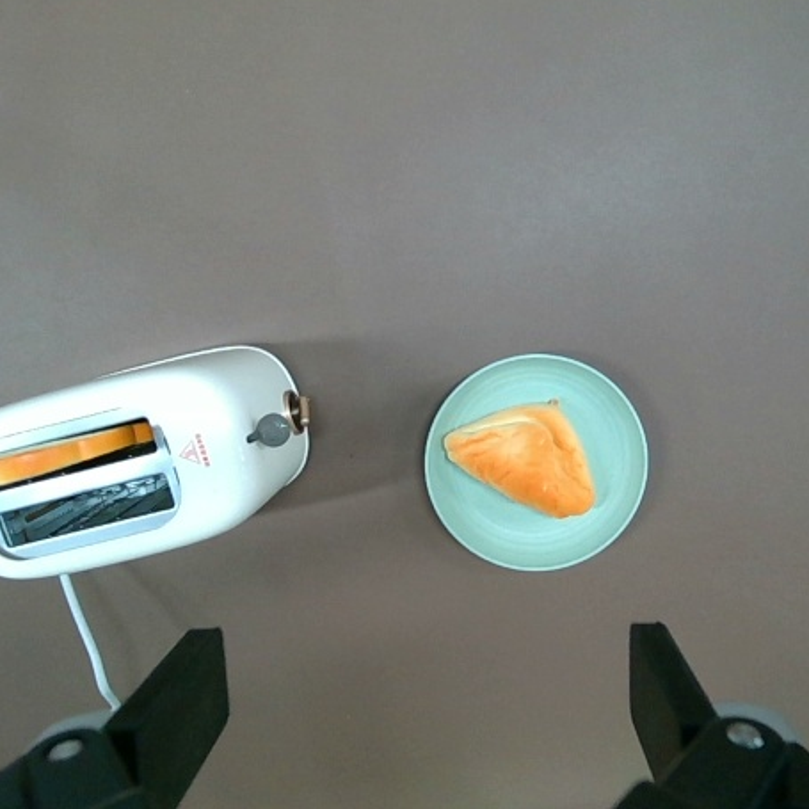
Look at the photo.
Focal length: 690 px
If the image were rotated 180 degrees, which side would the cream-white toaster be on, left or right?
right

A curtain drawn across the picture starting from the left side would cover which first, the cream-white toaster or the toaster button at 271,429?
the cream-white toaster

Which way, left or right, should the green plate at 603,509 be pushed, as seen from the camera, to bring it to the middle of the picture?
left

Measured horizontally, which side edge of the photo is a longer distance from the toaster button at 271,429: right or left?
right

